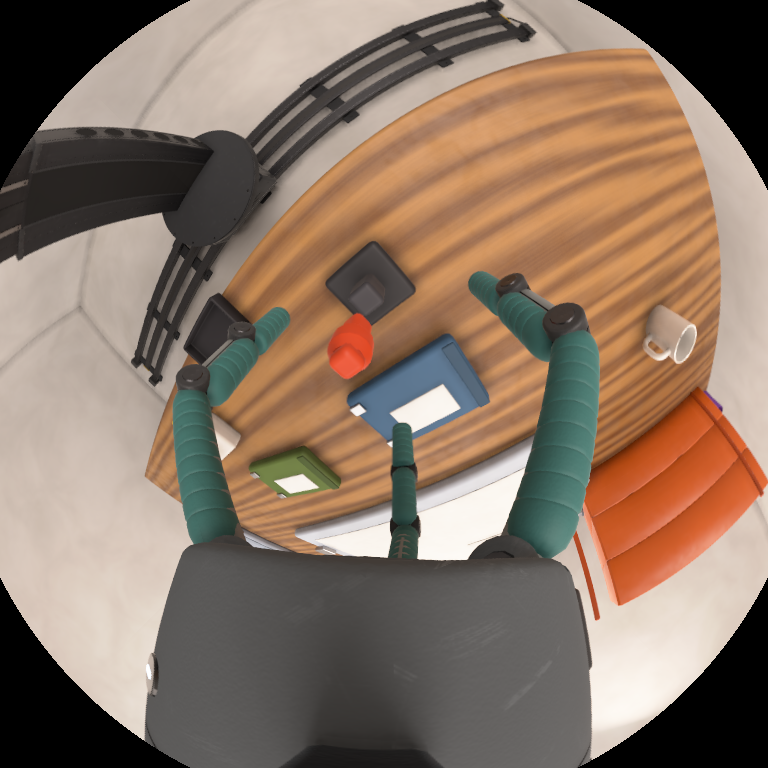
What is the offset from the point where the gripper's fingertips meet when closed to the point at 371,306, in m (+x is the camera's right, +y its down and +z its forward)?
(-0.014, -0.053, 0.078)

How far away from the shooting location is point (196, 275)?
913 mm

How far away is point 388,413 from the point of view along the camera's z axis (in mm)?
381

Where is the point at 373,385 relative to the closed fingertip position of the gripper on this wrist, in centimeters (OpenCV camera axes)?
(-1.6, 2.4, 19.1)

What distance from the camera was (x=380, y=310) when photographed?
297mm

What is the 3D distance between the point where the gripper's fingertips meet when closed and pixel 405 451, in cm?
7.2

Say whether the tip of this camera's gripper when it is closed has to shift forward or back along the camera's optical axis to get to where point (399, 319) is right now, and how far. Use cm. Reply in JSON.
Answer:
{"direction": "forward", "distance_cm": 15.6}

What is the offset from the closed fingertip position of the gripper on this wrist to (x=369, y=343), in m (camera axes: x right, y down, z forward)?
(-0.010, -0.002, -0.014)

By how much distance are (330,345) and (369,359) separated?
2.5 cm

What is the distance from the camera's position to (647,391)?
14.64 inches

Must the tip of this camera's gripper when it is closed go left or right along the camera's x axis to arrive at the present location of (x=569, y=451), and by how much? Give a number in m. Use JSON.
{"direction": "right", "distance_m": 0.036}

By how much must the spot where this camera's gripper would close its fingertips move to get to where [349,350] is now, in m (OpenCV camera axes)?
(-0.020, 0.004, -0.026)

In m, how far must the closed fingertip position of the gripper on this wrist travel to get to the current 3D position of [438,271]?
0.174

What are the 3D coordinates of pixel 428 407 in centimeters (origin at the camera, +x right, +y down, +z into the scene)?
(6.4, 3.4, 36.8)

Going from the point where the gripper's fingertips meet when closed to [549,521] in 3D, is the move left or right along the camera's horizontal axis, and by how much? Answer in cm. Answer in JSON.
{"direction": "right", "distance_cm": 2.9}

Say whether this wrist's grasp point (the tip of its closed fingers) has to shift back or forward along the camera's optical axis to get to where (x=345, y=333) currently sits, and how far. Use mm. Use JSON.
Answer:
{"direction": "back", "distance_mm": 19}

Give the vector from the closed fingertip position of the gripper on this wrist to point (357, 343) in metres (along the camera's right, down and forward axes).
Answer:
(-0.016, -0.001, -0.021)

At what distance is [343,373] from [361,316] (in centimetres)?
5.5

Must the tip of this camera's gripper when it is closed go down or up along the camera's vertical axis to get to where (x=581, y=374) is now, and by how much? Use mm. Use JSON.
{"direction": "down", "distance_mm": 20}

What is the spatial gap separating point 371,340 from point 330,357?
0.029 m
